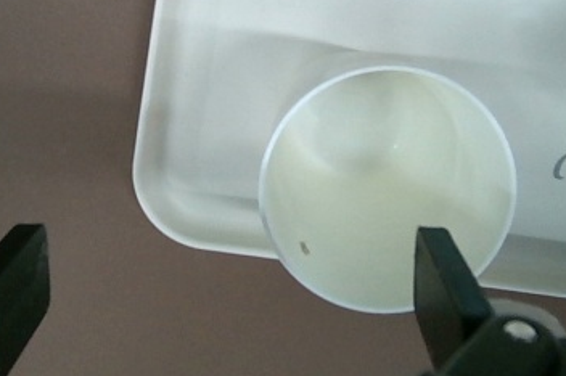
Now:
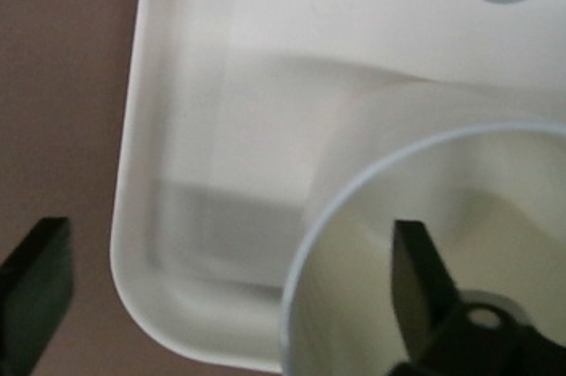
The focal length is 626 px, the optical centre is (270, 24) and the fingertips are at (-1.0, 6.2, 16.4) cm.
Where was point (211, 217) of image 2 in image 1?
[203, 148]
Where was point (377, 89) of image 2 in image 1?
[321, 56]
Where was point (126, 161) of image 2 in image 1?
[145, 107]
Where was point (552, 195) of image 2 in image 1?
[436, 133]
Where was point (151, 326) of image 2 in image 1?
[160, 223]
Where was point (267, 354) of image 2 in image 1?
[242, 243]
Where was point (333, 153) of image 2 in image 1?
[291, 100]
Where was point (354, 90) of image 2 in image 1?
[306, 57]
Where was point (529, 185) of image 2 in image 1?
[424, 126]
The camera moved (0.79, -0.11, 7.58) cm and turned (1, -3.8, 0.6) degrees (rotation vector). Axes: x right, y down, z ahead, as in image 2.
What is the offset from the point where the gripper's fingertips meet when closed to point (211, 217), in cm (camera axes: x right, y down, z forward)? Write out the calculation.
In image 1: (203, 148)
Lens distortion: small
Corrected for the turn = (203, 148) rotated by (-1, 3.8, -0.6) degrees = (246, 159)
Shift in y = 159 − 217 = -58 px
Pixels from centre = 159 − 24 = 135 px
Depth = (focal length × move down − pixels from centre × move ahead) ÷ shift = (626 × (-0.11) − 135 × 7.58) ÷ (-58) = (-68.86 − 1023.3) ÷ (-58) = -1092.16 ÷ (-58) = 18.8 cm
Right of the camera = (x − centre x) × depth ÷ focal length = (211 − 270) × 18.8 ÷ 626 = -1.8 cm
Down from the camera = (y − centre y) × depth ÷ focal length = (217 − 24) × 18.8 ÷ 626 = 5.8 cm
From the fingertips = (right, down, depth) − fingertips = (-1.8, 5.8, 18.8) − (-1.0, 6.2, 16.4) = (-0.8, -0.4, 2.4) cm
Is that point where the fingertips would close? no
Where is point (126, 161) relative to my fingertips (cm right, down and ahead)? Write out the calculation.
In image 1: (145, 107)
Lens distortion: small
Corrected for the turn = (145, 107) rotated by (-1, 3.8, -0.6) degrees = (188, 118)
Shift in x = 188 − 126 = 62 px
Pixels from centre = 188 − 270 = -82 px
Depth = (focal length × move right − pixels from centre × move ahead) ÷ shift = (626 × 0.79 − (-82) × 7.58) ÷ 62 = (494.54 − (-621.56)) ÷ 62 = 1116.1 ÷ 62 = 18.0 cm
Right of the camera = (x − centre x) × depth ÷ focal length = (126 − 270) × 18.0 ÷ 626 = -4.1 cm
Down from the camera = (y − centre y) × depth ÷ focal length = (161 − 24) × 18.0 ÷ 626 = 3.9 cm
From the fingertips = (right, down, depth) − fingertips = (-4.1, 3.9, 18.0) − (-1.0, 6.2, 16.4) = (-3.1, -2.3, 1.6) cm
Is that point where the fingertips would close? no
